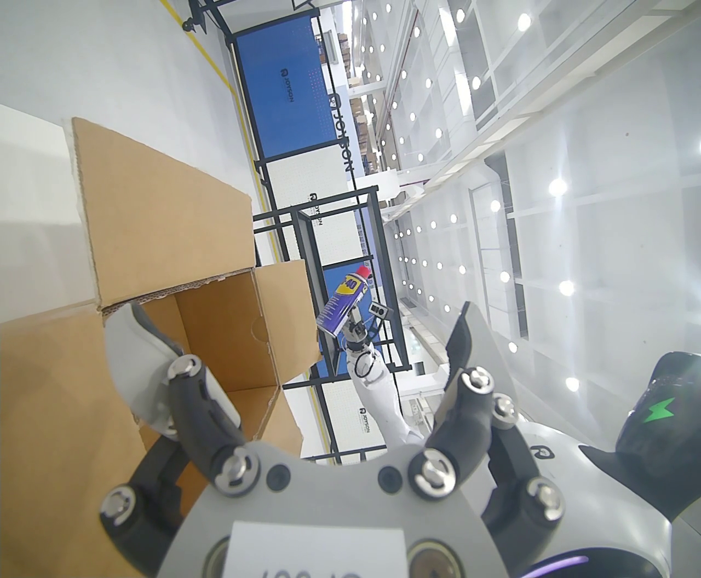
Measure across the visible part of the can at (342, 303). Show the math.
Real size ~ 19.6 cm
Edge pixels: (324, 331), (366, 267)
Size in the image = sqrt((366 - 324)**2 + (331 - 267)**2) = 77 px
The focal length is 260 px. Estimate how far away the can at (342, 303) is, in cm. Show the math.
Distance = focal length * real size / size in the image = 260 * 19.6 / 77 = 66.2 cm
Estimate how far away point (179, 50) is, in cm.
178.3
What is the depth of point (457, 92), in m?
4.06
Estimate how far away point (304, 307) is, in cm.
54.0
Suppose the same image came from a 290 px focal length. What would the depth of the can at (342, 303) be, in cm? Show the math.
Distance = focal length * real size / size in the image = 290 * 19.6 / 77 = 73.8 cm
